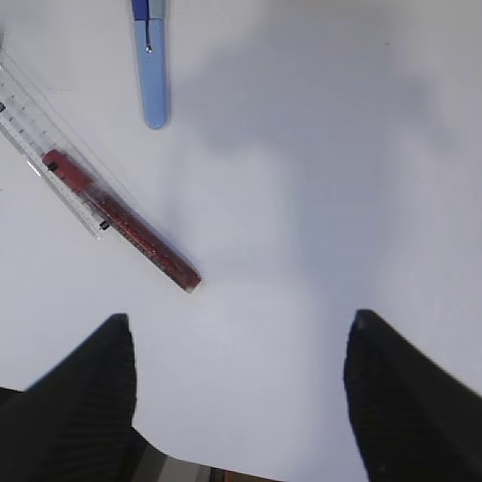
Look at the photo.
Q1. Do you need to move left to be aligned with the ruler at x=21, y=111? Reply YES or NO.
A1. YES

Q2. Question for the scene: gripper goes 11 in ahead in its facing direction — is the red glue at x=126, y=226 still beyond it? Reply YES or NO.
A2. NO

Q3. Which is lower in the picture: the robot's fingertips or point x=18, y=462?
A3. point x=18, y=462

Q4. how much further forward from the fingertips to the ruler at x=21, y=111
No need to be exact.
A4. 0.23 m

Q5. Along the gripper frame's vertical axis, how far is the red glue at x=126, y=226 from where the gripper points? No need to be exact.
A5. 0.06 m down

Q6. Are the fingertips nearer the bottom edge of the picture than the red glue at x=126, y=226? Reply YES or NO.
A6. YES

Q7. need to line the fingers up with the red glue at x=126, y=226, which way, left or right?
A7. left

